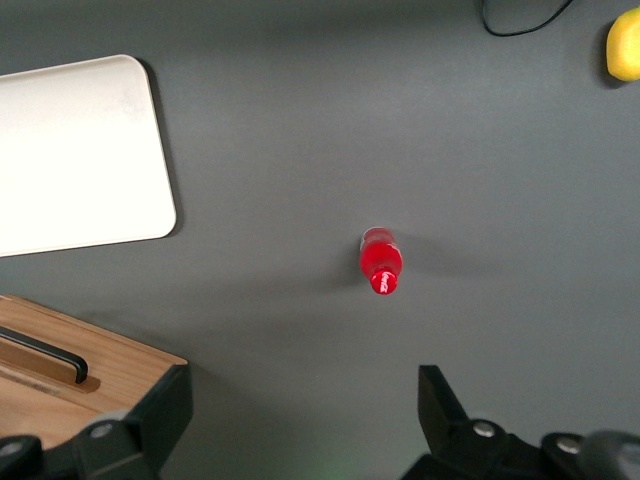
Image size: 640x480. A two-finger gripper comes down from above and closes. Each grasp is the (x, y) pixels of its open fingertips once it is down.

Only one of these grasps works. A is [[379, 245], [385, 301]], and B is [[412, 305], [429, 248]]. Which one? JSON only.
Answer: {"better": "A", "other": "misses"}

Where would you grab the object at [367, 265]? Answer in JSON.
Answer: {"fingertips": [[355, 255], [413, 288]]}

